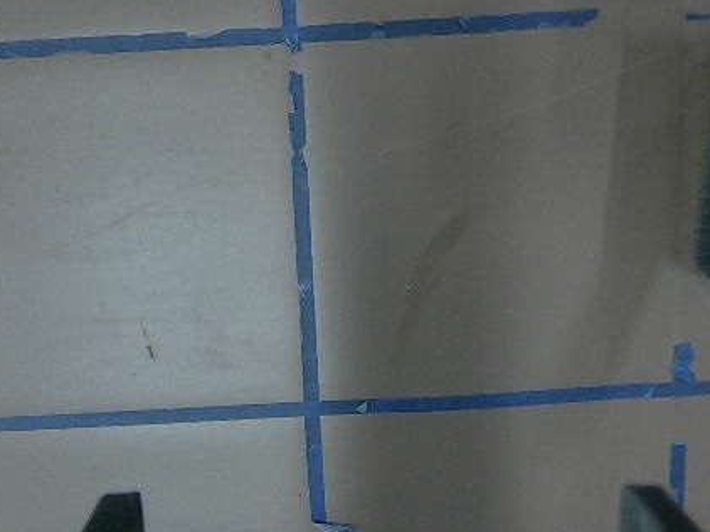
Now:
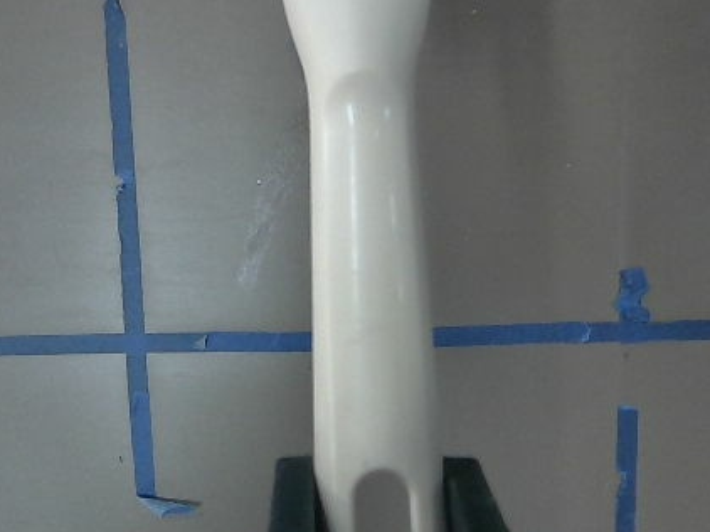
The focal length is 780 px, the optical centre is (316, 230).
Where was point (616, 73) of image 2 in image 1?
[673, 204]
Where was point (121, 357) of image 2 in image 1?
[301, 419]
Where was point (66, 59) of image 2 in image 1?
[261, 200]
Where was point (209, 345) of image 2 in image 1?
[369, 408]
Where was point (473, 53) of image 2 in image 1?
[569, 191]
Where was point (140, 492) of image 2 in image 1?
[315, 519]
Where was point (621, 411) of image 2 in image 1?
[673, 446]
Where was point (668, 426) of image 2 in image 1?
[708, 456]
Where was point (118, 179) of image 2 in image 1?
[300, 287]
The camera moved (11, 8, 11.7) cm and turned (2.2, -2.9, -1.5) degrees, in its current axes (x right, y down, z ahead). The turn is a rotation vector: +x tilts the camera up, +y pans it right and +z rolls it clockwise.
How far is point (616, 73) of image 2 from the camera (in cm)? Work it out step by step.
Match in image 1: (673, 204)
Lens distortion: small
Without the rotation = (673, 204) rotated by (-2.2, 2.9, 1.5) degrees = (722, 244)
Shift in y = 244 − 73 = 171 px
Pixels from centre = 244 − 230 = 14 px
Depth = (focal length × move down − pixels from centre × move ahead) ÷ shift = (780 × 8 − 14 × 11.7) ÷ 171 = (6240 − 163.8) ÷ 171 = 6076.2 ÷ 171 = 35.5 cm
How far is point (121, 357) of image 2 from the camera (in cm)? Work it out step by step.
Match in image 1: (301, 419)
Lens distortion: small
Without the rotation = (301, 419) rotated by (-2.2, 2.9, 1.5) degrees = (335, 451)
Shift in x = 335 − 121 = 214 px
Pixels from centre = 335 − 316 = 19 px
Depth = (focal length × move right − pixels from centre × move ahead) ÷ shift = (780 × 11 − 19 × 11.7) ÷ 214 = (8580 − 222.3) ÷ 214 = 8357.7 ÷ 214 = 39.1 cm
